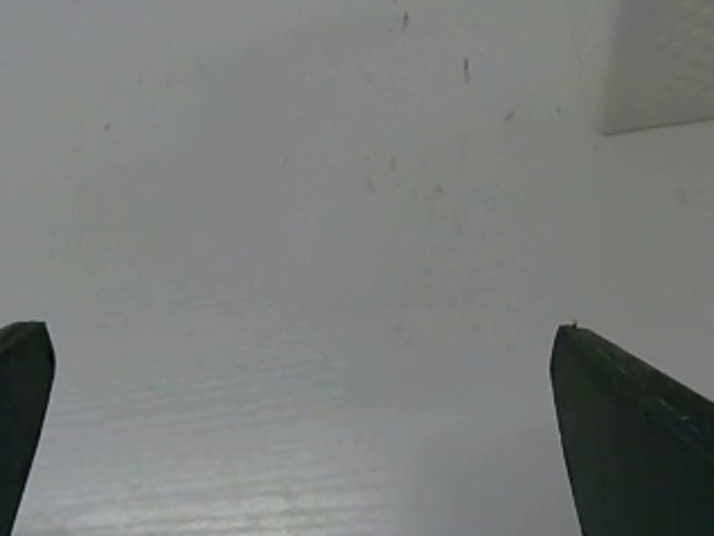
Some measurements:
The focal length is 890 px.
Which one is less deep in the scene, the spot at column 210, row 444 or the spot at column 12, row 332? The spot at column 12, row 332, I think.
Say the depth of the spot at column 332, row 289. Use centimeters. Its depth is about 35.6 cm.
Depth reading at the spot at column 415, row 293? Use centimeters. Approximately 35.0 cm.
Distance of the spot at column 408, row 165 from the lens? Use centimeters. Close to 36.6 cm.
